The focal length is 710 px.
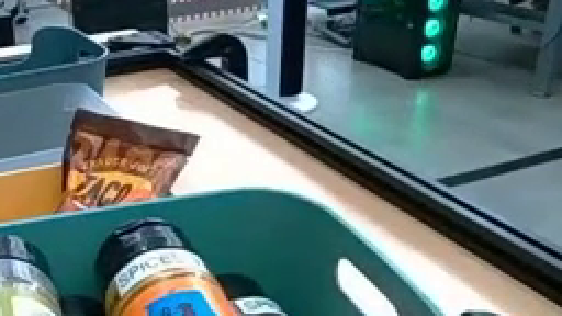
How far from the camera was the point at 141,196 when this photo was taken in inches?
14.28

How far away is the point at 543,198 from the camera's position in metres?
2.702

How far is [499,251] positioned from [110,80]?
18.35 inches

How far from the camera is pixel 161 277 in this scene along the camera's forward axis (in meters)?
0.263

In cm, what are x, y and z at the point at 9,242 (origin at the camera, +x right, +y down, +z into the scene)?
(-10.6, 3.3, 26.5)

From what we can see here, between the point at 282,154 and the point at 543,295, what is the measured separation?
22.7 centimetres

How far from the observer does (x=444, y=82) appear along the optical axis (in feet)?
12.965

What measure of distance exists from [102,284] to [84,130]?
0.137 meters

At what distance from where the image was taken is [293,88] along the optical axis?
142.66 inches

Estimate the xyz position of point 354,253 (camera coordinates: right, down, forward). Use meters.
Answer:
(0.029, 0.039, 0.299)

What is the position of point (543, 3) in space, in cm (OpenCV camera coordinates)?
(139.7, -82.9, 436.9)

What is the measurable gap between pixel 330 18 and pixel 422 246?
463.5 cm

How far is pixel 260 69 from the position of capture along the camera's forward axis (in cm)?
388.7

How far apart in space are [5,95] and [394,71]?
3.861m

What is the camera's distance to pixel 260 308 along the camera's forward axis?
29.3 centimetres

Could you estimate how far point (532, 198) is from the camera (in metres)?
2.699

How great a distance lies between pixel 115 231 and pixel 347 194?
0.246 meters

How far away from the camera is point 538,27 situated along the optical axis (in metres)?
4.208
